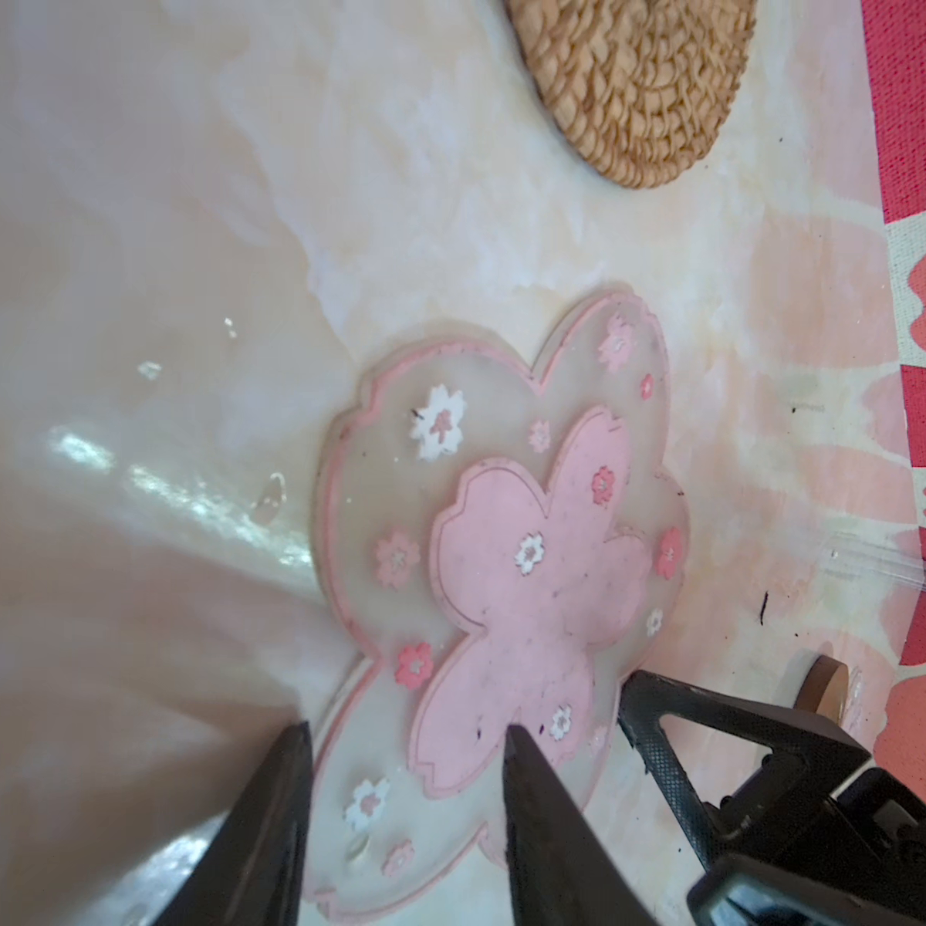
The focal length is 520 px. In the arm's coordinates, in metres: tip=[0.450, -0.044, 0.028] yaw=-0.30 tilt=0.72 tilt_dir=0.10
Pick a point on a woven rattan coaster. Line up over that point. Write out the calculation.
Woven rattan coaster: pixel (636, 65)
Where the gripper would land: (371, 711)
Error right in the picture ≈ 0.072 m
Error up in the picture ≈ 0.126 m
Picture right, in the arm's axes = (cos(yaw), sin(yaw)) = (cos(-0.30), sin(-0.30)) = (0.955, -0.296)
Picture up, in the arm's axes = (-sin(yaw), cos(yaw)) = (0.296, 0.955)
Move = error right × picture right + error up × picture up = 0.072 × (0.955, -0.296) + 0.126 × (0.296, 0.955) = (0.106, 0.099) m
New position = tip + move = (0.450, -0.044) + (0.106, 0.099) = (0.556, 0.055) m
Length of the move = √(0.106² + 0.099²) = 0.145 m
Lined up before the move (within 0.02 m)? 0.145 ≥ 0.02, so no
